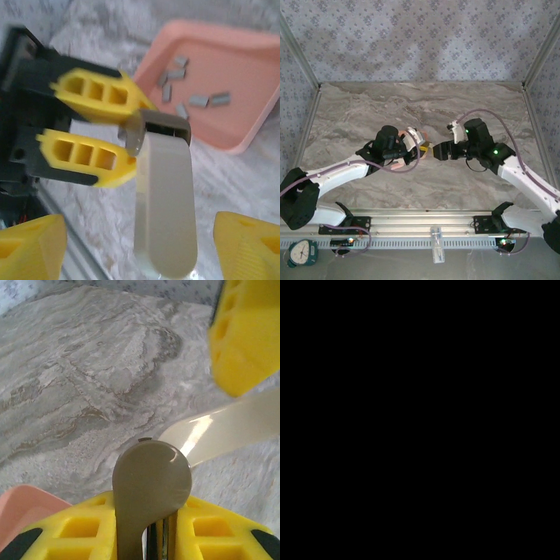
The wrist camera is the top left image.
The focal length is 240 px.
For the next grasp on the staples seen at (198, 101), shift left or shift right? right
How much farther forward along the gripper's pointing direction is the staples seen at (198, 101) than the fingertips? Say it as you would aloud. twenty-three centimetres
